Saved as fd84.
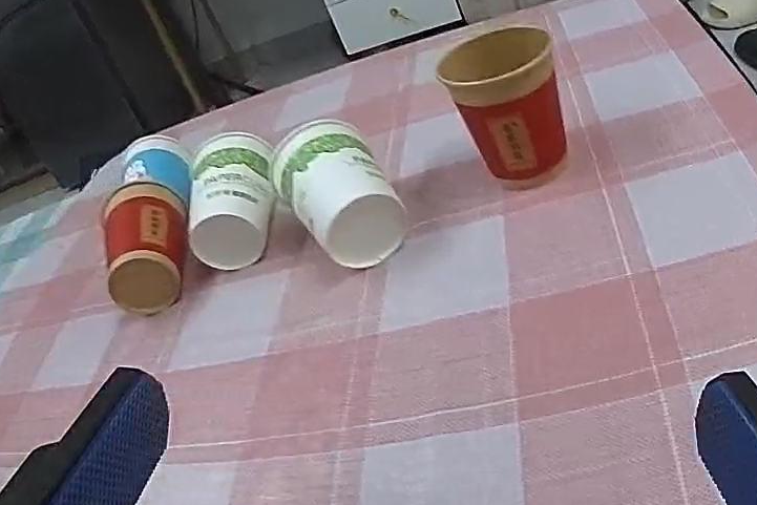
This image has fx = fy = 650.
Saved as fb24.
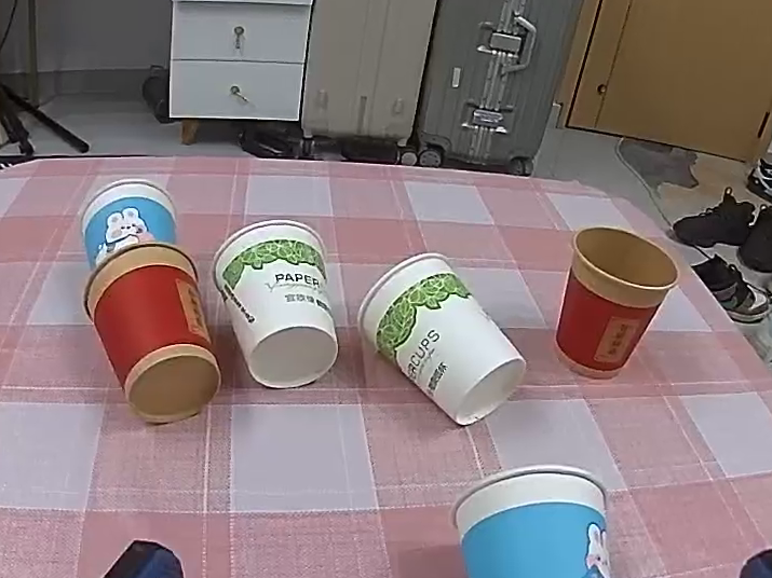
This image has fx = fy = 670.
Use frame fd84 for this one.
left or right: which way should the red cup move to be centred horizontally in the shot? Left
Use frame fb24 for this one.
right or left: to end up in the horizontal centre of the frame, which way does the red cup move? Left
